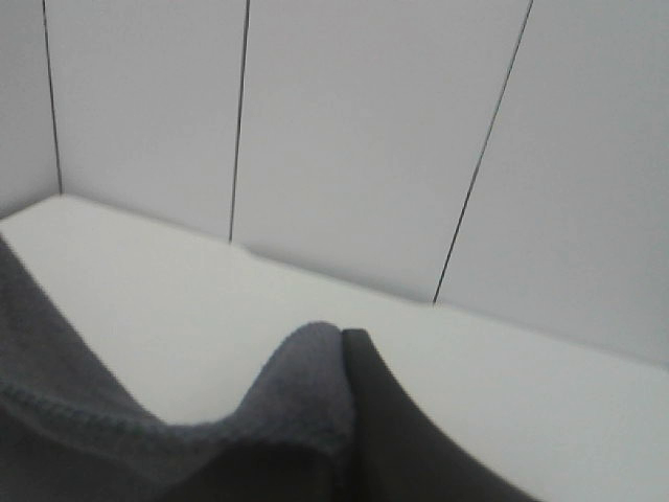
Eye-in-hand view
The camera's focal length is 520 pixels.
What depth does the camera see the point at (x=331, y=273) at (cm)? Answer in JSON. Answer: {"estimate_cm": 93.4}
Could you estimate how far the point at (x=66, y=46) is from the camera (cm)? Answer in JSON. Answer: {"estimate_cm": 88.1}
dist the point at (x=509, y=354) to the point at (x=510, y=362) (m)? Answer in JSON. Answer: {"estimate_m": 0.020}
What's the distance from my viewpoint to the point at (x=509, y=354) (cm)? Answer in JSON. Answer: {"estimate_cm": 81.9}
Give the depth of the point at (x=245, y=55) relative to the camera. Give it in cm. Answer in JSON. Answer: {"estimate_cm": 79.8}
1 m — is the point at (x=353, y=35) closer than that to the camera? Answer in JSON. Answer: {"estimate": true}
